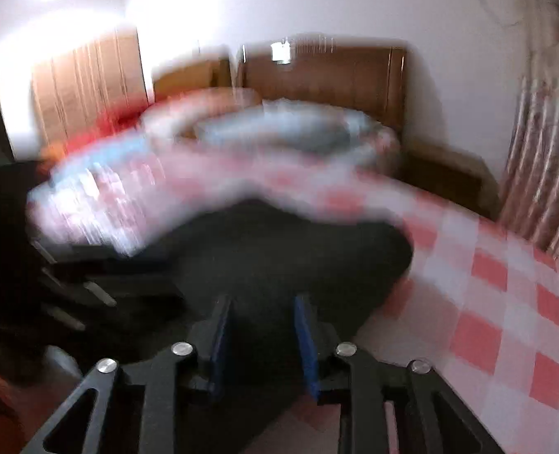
> Which of the surface at (216, 276) and the garment located at (285, 248) is at the front, depth-wise?
For the surface at (216, 276) versus the garment located at (285, 248), closer to the camera is the surface at (216, 276).
> What depth would a depth sensor at the camera report for the surface at (403, 343)?
The surface at (403, 343) appears at a camera distance of 18.1 cm.
> The surface at (204, 29) is how far from the camera?
The photo places the surface at (204, 29) at a depth of 210.6 cm.
> How far is the garment located at (285, 248) from the surface at (204, 29)?
Going straight from the garment located at (285, 248) to the surface at (204, 29) covers 306.1 cm.
